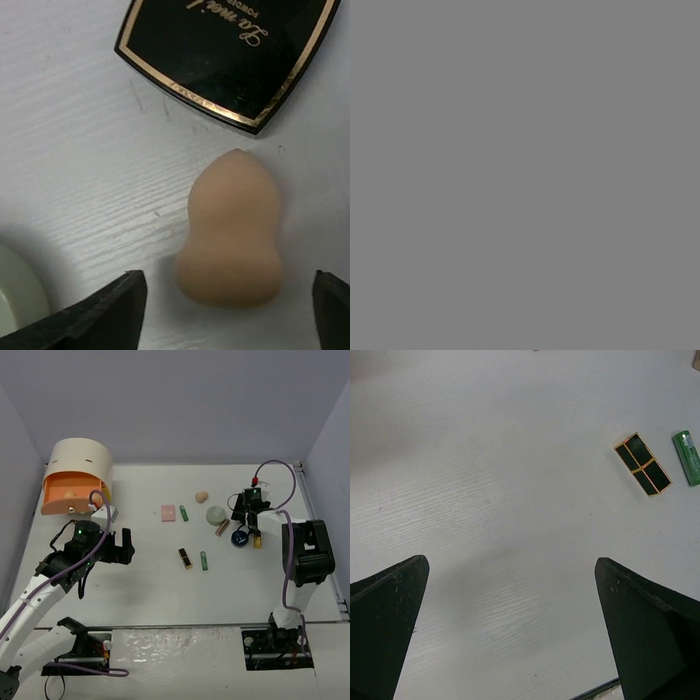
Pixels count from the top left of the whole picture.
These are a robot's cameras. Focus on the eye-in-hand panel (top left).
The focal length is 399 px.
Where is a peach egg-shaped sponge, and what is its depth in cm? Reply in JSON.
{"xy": [231, 244], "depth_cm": 13.0}
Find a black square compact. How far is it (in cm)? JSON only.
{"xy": [231, 44], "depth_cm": 13.9}
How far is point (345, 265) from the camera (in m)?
0.158
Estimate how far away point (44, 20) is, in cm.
16.0
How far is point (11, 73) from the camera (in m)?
0.162
